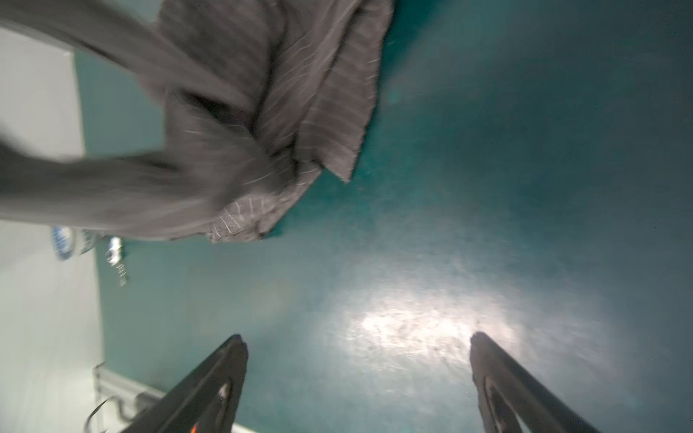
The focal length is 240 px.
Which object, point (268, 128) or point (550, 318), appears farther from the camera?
point (268, 128)

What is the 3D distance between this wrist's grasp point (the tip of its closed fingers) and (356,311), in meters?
0.153

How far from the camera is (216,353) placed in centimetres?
8.2

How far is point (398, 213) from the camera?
21.7 cm

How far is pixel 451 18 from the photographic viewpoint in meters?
0.191

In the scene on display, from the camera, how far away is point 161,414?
0.061 metres

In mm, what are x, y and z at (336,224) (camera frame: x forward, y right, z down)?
(248, -15, 12)

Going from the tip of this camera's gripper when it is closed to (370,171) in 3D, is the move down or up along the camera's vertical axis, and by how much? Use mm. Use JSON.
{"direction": "up", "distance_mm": 86}

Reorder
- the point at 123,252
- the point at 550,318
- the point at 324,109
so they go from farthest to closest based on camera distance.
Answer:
1. the point at 123,252
2. the point at 324,109
3. the point at 550,318

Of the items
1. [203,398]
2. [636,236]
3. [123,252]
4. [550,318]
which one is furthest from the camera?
[123,252]

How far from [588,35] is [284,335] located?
36.0 cm

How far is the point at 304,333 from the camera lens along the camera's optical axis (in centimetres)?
27.4

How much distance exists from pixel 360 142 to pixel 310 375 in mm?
243

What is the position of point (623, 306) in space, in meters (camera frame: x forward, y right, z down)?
(0.150, 0.168, 0.055)

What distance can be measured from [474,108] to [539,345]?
0.549ft

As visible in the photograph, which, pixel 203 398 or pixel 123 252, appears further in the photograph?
pixel 123 252

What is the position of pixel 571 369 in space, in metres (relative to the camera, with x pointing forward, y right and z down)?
(0.163, 0.148, 0.100)

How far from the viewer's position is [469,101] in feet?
0.613

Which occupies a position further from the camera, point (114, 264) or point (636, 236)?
point (114, 264)

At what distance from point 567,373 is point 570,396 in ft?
0.048

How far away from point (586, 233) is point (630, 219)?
0.85 inches

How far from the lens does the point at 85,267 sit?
1.840 ft

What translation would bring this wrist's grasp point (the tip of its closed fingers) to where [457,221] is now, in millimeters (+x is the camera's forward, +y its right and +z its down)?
(99, 85, -43)

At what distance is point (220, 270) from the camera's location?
0.344 m

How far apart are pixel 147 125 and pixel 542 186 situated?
57.8 cm

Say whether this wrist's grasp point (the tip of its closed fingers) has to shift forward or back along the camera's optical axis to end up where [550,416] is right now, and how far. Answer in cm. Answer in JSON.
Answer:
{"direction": "back", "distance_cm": 3.7}

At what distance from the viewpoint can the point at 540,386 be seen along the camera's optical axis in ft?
0.219
